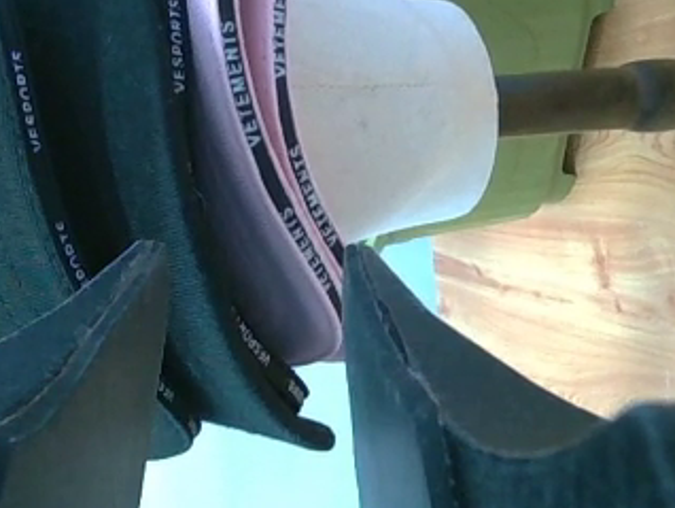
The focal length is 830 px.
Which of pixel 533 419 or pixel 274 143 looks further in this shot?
pixel 274 143

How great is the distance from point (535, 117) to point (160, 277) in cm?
24.9

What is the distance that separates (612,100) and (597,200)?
0.260 m

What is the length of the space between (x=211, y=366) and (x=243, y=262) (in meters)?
0.023

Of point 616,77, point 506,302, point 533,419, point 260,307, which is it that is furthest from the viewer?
point 506,302

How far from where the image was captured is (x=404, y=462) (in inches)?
3.15

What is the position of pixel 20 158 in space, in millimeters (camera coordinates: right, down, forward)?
(-65, -19, 164)

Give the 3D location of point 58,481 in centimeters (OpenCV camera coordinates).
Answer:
(-2.7, 2.2, 8.2)

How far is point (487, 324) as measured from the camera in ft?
2.723

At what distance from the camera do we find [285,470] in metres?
0.986

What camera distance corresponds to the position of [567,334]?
0.688m

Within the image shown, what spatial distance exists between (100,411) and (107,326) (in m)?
0.011

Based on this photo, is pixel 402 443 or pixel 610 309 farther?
pixel 610 309

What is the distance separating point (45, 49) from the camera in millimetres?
170

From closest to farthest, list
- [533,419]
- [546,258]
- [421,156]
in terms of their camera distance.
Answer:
[533,419], [421,156], [546,258]

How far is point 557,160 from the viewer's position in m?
0.627

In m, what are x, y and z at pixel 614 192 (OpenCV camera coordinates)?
(0.197, -0.045, 0.600)

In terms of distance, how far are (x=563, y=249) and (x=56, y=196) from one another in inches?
22.14

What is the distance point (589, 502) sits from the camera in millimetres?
43

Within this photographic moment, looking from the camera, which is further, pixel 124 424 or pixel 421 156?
pixel 421 156

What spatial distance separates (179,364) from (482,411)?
0.114 meters

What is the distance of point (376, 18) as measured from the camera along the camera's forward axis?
0.265 meters

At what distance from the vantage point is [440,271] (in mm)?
926
